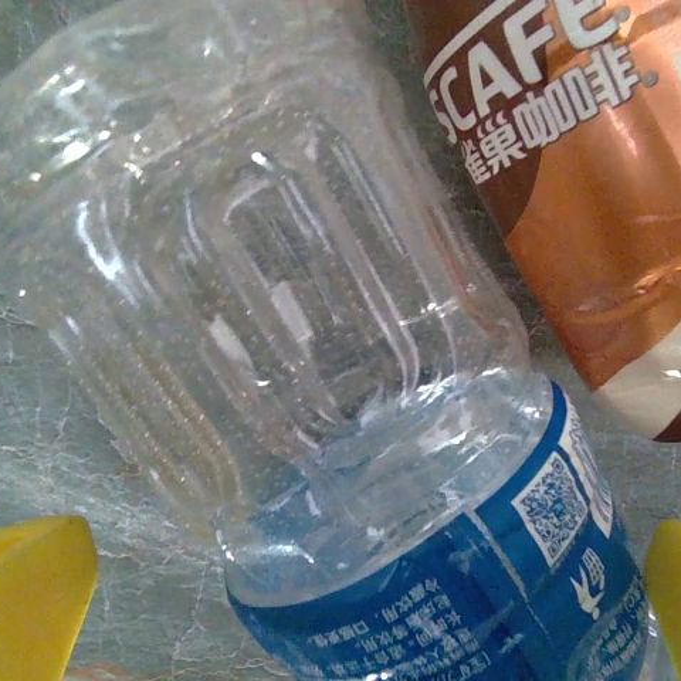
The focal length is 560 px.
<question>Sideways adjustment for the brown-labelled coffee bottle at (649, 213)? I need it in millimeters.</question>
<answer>Maybe 38 mm to the right.</answer>
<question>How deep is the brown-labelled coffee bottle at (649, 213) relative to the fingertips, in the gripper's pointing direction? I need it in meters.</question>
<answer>Estimated 0.006 m.</answer>
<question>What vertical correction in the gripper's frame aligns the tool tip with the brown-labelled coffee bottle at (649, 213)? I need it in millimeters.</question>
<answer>It's 55 mm up in the gripper's frame.</answer>
